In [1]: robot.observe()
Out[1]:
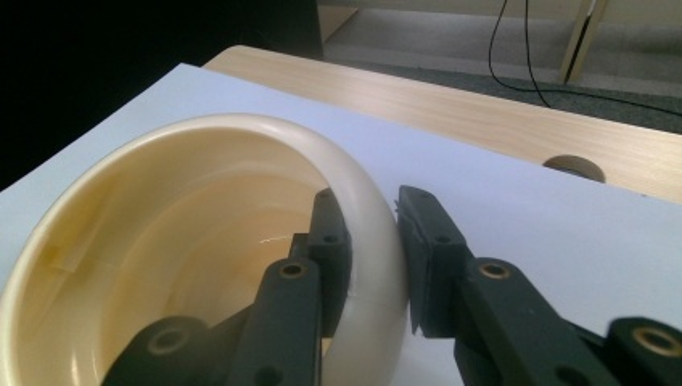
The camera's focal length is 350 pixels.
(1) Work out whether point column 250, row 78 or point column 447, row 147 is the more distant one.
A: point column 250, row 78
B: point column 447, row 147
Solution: A
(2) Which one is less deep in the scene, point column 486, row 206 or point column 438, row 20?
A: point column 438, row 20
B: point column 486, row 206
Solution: B
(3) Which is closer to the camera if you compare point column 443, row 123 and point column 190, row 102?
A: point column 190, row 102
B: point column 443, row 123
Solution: B
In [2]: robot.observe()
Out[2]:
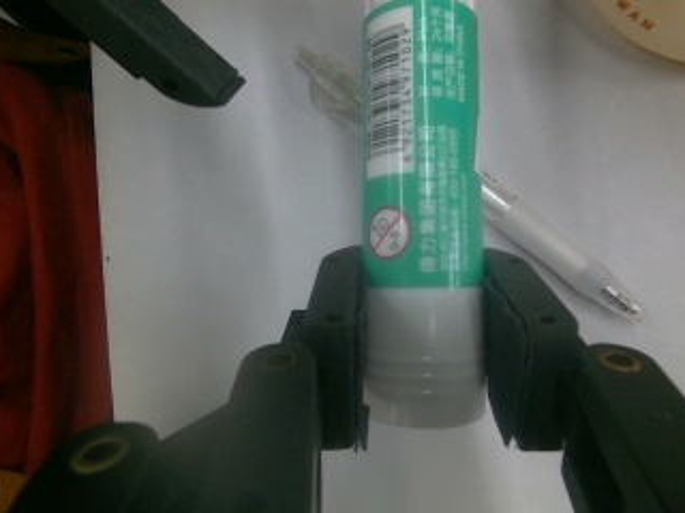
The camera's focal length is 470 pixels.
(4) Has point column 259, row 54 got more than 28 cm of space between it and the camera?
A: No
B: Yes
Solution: A
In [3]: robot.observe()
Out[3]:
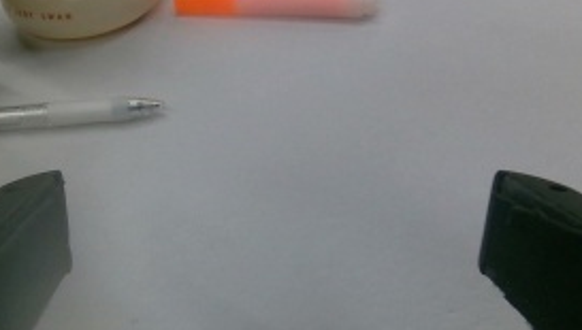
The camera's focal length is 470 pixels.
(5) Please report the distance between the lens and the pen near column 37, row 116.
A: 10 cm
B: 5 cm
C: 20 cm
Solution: C
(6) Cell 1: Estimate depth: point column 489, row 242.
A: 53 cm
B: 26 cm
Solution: B
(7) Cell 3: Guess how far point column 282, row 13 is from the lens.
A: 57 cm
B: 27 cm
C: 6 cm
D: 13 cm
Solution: B
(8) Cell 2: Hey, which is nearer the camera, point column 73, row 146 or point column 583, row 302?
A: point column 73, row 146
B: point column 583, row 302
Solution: B
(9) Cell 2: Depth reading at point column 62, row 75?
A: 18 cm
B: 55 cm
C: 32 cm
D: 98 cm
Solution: C
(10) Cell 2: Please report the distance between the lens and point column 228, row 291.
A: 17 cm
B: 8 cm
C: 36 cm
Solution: A
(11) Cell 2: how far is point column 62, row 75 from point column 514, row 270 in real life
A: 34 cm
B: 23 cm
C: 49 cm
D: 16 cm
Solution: A
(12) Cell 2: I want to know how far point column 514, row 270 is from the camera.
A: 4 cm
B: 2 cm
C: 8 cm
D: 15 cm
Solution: C
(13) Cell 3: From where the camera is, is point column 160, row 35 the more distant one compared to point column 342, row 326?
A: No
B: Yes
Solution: B
